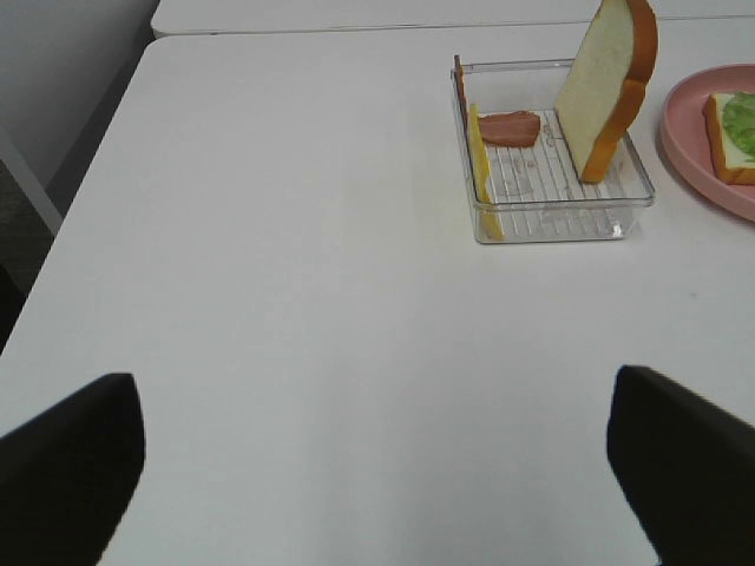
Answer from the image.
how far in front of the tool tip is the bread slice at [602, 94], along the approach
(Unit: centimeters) 38.3 cm
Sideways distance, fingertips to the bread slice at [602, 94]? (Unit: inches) 7.4 in to the right
